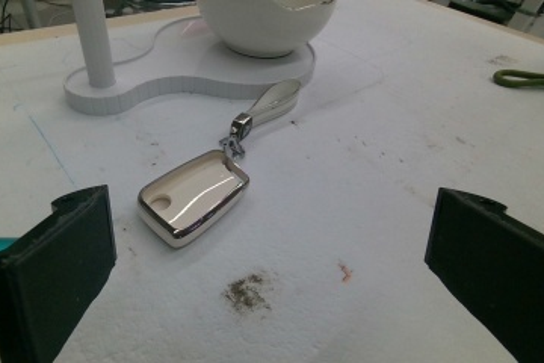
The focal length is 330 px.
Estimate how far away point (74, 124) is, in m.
0.247
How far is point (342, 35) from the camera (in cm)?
43.3
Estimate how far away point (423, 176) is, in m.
0.243
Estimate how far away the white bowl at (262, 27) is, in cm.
30.6
